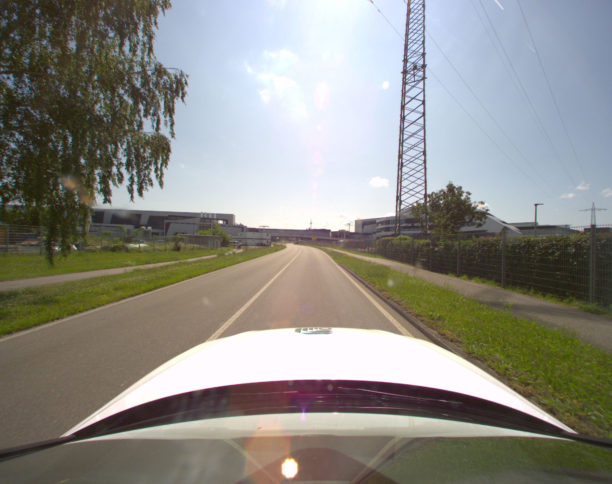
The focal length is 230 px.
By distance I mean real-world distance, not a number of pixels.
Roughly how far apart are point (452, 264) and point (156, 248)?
36562 mm

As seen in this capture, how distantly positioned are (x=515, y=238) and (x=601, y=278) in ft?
9.03

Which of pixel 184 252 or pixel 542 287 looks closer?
pixel 542 287

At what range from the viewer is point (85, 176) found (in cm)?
902

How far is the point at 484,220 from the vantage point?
1383 centimetres

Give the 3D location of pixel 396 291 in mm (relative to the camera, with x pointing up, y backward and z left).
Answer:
(-1386, -6271, -2366)

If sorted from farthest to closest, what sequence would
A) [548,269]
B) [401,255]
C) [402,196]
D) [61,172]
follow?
[402,196] > [401,255] > [61,172] > [548,269]

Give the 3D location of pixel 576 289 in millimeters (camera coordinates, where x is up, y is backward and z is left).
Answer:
(-1289, -6158, -7174)

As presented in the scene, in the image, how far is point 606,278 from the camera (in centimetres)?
556

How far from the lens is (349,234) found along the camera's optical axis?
4178 centimetres

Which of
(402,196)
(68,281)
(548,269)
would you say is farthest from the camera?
(402,196)

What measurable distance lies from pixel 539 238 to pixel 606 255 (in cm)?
186

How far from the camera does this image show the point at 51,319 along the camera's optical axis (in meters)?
4.55

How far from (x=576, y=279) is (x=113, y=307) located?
11.9m

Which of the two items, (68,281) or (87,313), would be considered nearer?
(87,313)

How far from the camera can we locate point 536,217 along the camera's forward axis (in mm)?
18609

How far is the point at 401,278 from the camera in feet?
29.3

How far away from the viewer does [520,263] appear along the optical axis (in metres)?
8.07

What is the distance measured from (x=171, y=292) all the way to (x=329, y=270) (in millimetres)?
7533

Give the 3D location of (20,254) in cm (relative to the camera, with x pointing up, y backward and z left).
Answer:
(-105, -1743, 2207)

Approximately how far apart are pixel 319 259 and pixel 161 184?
13035 mm

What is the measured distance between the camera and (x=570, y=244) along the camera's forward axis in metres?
6.33

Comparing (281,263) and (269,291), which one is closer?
(269,291)
